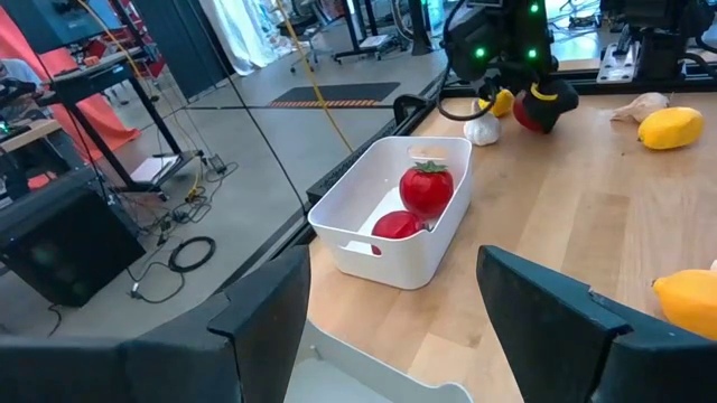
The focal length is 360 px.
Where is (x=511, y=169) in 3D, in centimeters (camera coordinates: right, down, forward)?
(21.5, -5.1, 52.0)

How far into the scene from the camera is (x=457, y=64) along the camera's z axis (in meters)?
0.474

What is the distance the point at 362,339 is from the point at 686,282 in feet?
0.895

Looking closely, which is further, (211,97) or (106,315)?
(211,97)

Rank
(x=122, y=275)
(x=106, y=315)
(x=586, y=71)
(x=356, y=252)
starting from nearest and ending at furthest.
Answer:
1. (x=356, y=252)
2. (x=586, y=71)
3. (x=106, y=315)
4. (x=122, y=275)

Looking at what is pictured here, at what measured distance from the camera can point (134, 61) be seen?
106.85 inches

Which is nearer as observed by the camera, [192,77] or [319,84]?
[319,84]

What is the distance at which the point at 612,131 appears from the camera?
1.732 feet

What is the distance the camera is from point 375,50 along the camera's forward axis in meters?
4.552

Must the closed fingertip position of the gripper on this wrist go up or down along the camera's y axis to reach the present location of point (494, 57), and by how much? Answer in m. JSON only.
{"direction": "up", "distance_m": 0.211}

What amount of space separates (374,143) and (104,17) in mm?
2909

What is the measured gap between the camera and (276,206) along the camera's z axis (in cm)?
238.6

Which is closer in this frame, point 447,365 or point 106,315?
point 447,365

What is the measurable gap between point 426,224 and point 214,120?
437.2 cm

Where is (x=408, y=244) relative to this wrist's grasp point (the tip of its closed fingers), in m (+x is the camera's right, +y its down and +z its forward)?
(0.034, 0.019, 0.236)

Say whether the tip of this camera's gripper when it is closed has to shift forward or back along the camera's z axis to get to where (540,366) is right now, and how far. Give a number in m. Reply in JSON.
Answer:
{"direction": "back", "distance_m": 0.033}

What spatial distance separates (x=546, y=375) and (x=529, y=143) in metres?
0.550

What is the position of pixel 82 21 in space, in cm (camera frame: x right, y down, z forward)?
(-181.4, -119.1, 233.2)

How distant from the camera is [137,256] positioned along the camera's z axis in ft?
7.629

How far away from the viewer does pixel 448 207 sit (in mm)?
397

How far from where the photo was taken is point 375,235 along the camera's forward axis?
38.7 cm

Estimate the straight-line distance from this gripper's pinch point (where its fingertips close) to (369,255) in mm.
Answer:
273

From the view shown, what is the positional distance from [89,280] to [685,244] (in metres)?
2.621

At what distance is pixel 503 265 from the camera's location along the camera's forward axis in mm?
91

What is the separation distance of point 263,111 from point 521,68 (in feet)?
12.928

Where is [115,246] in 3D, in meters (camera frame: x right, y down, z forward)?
(-1.512, 0.258, 2.213)

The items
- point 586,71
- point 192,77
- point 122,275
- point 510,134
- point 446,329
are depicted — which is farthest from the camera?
point 192,77
